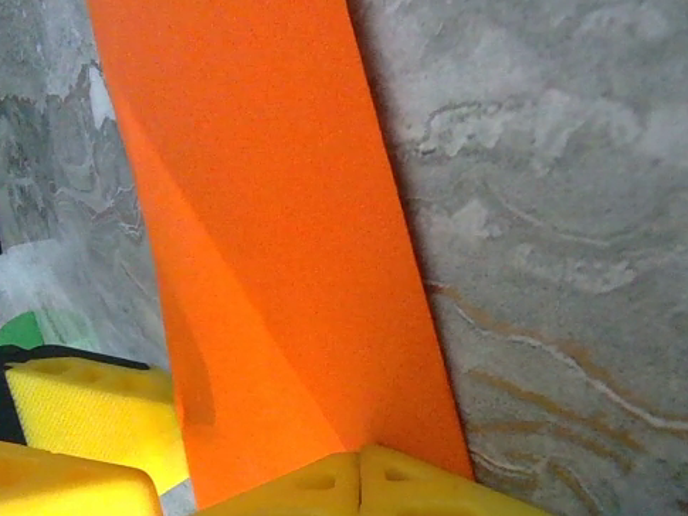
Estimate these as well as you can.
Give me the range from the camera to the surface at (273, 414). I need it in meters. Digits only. 0.118
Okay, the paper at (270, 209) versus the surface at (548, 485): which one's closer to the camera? surface at (548, 485)
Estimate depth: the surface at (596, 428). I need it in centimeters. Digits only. 6.0
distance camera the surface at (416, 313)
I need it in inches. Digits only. 3.1
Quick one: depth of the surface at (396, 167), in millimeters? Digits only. 76
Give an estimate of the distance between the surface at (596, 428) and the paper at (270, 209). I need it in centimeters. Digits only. 6.5
